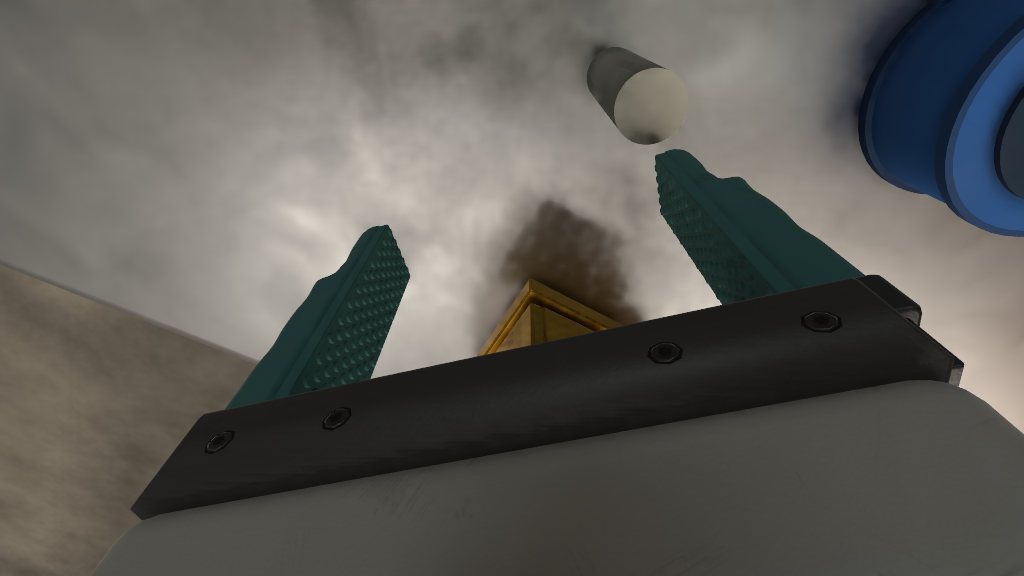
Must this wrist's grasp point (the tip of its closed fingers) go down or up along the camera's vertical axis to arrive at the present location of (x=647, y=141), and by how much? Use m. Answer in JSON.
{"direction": "up", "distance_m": 0.028}

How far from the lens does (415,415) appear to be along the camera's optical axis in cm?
7.1

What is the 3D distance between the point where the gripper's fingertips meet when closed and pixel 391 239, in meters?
0.051

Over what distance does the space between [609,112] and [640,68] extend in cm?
2.0

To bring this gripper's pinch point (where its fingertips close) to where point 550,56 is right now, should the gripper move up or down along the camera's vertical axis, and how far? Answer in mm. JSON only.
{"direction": "up", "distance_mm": 87}

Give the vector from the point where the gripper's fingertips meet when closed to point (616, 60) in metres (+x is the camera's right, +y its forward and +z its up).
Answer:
(0.039, 0.016, 0.068)

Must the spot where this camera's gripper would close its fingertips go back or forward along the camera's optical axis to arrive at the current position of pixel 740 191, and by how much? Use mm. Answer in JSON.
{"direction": "back", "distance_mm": 56}

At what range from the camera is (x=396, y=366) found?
1.111 feet

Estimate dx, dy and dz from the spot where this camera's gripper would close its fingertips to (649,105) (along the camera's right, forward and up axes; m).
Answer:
(0.044, -0.012, 0.039)

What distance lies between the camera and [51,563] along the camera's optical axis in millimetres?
1774

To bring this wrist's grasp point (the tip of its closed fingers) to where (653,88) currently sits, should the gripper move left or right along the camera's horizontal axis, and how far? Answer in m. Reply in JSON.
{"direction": "right", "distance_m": 0.045}

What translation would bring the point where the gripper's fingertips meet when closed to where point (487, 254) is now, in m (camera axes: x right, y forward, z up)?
(-0.019, 0.109, -0.006)

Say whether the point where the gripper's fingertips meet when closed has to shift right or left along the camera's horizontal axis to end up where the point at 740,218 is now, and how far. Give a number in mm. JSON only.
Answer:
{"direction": "right", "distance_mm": 50}

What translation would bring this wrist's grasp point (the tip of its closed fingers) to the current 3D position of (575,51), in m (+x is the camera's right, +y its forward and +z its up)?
(0.026, 0.051, 0.089)

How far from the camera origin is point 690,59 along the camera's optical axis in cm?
23.6

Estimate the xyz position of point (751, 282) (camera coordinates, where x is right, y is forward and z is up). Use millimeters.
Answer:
(50, 102, 1)

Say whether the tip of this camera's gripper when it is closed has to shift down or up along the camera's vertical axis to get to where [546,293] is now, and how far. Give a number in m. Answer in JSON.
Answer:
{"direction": "down", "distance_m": 0.029}

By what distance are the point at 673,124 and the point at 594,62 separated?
75 mm

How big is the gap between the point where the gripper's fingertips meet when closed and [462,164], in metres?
0.096

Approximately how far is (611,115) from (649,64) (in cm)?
2.1
